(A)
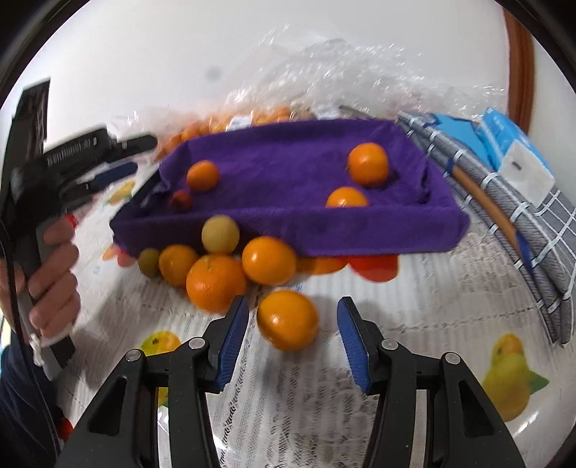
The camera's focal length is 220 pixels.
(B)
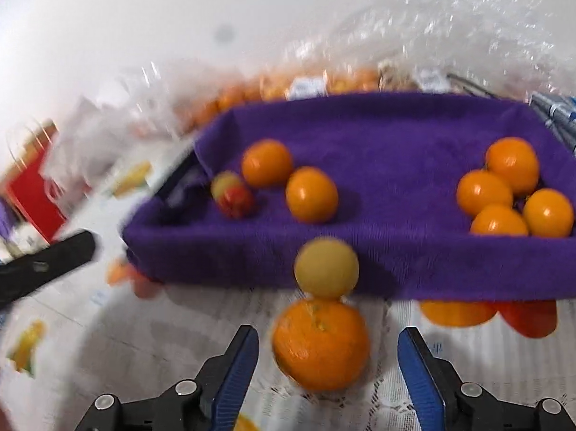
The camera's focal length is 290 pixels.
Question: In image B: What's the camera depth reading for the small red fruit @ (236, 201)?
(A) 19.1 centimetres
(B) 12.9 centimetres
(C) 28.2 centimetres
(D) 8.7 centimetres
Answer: A

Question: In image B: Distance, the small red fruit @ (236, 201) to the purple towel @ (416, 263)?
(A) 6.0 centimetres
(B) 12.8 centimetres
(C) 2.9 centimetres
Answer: B

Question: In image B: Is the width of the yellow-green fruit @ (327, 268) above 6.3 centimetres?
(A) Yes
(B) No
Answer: B

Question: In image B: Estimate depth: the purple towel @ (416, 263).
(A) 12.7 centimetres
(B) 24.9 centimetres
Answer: A

